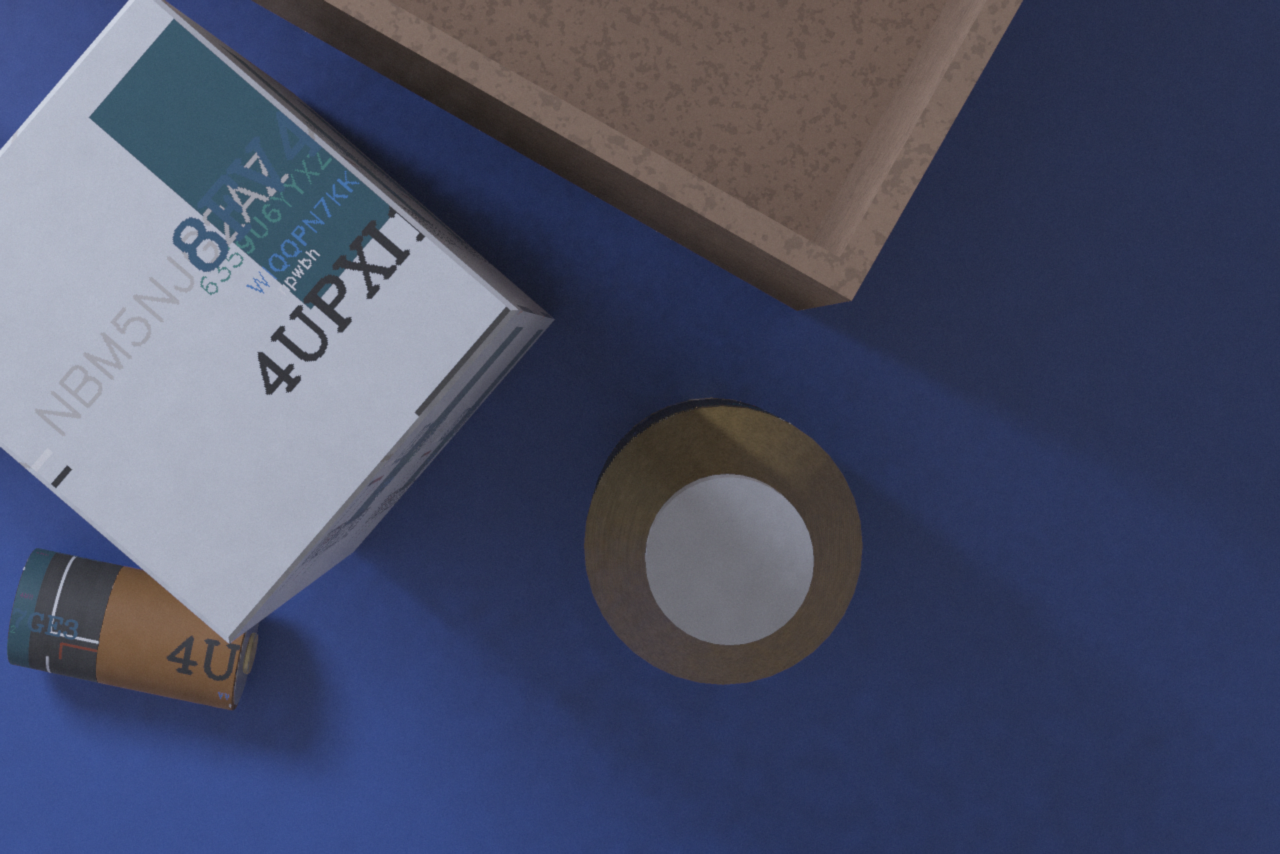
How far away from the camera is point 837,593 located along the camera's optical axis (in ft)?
1.86

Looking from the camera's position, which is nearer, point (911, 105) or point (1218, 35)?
point (911, 105)

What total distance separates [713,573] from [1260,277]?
18.9 centimetres

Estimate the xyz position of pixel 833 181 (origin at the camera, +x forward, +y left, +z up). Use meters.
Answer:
(0.660, -0.043, 0.054)

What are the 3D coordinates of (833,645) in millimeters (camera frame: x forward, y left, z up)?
(666, -43, -49)

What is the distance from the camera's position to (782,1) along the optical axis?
25.93 inches

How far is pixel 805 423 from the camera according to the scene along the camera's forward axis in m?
0.66

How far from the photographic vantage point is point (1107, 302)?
0.66 metres

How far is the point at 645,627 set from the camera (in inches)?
22.17

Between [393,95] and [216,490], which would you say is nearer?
[216,490]

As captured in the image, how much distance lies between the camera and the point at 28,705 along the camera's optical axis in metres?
0.67

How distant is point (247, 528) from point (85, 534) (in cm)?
21.3

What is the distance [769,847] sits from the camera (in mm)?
667

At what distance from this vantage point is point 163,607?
2.104 feet

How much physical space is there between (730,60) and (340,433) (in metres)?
0.22

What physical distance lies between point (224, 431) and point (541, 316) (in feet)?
0.41

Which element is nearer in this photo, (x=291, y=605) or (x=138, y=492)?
(x=138, y=492)
